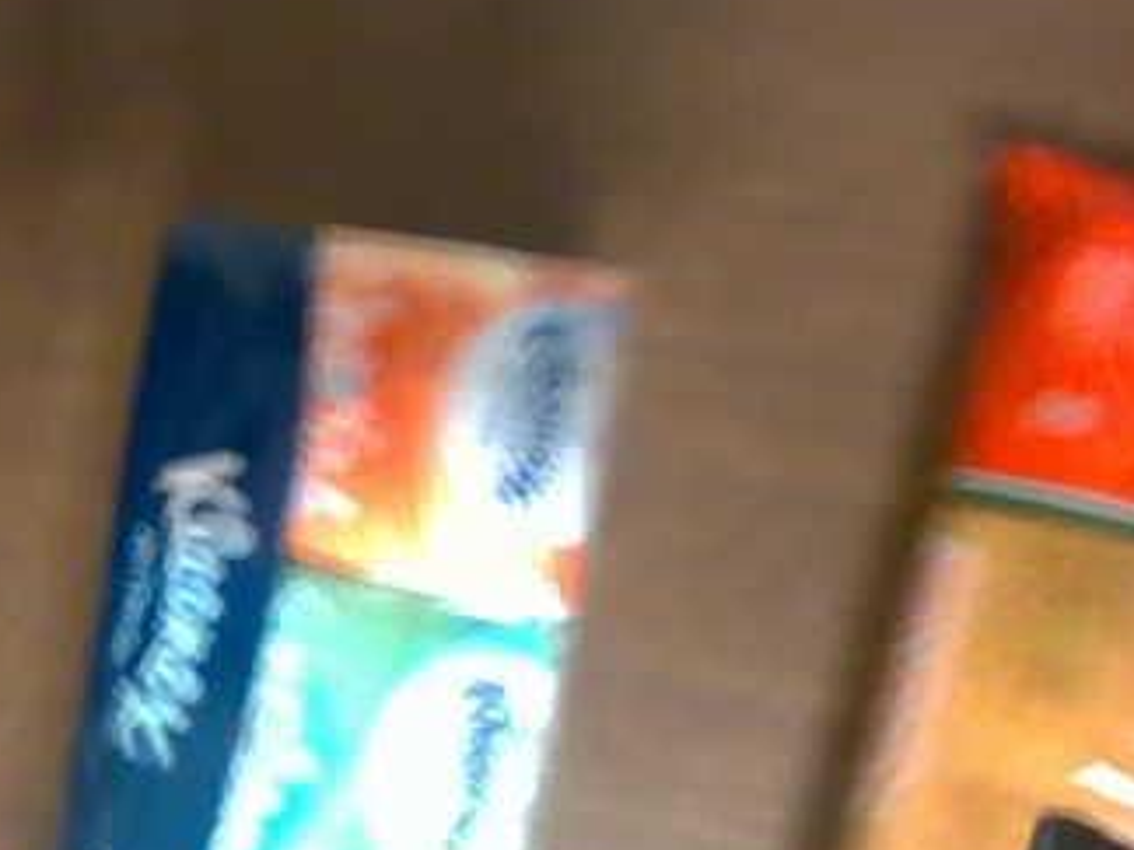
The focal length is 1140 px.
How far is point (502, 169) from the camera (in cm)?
22.4
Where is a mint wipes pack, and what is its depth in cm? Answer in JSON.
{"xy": [372, 393], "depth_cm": 16.4}
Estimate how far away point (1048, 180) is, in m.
0.211
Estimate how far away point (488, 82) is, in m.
0.226
